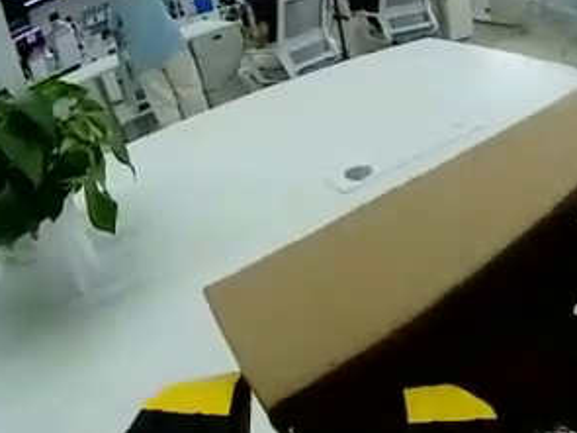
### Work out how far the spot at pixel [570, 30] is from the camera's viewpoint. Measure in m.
About 2.13 metres

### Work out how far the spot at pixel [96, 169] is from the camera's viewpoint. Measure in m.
About 0.51 metres

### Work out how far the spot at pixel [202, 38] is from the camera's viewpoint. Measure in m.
About 2.82 metres

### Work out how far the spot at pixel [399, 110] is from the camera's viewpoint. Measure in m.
About 0.77 metres

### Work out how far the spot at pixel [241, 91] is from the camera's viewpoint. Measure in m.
About 3.09 metres

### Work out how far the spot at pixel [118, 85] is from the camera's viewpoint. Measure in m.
About 3.13 metres

